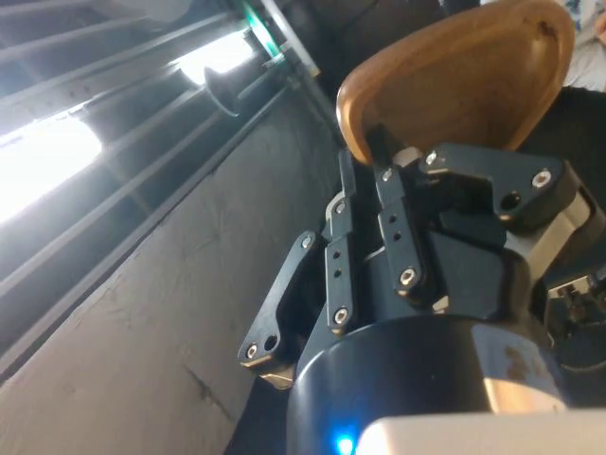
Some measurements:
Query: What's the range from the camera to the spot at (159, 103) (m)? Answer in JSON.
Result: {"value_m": 2.89}
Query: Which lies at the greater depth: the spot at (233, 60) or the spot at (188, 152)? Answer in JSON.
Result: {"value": "spot at (233, 60)"}
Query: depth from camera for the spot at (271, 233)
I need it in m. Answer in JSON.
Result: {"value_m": 3.04}
